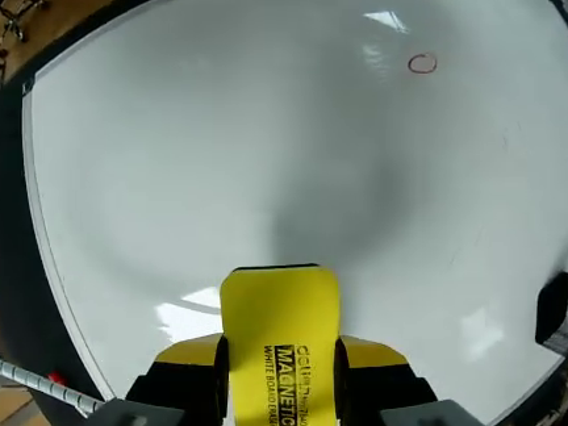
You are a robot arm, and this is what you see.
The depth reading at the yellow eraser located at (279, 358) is 9cm.
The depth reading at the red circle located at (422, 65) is 20cm.
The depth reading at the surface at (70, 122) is 19cm.
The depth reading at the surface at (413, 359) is 19cm.
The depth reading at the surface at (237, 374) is 9cm.
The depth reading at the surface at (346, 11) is 20cm.
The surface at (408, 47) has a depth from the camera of 20cm.
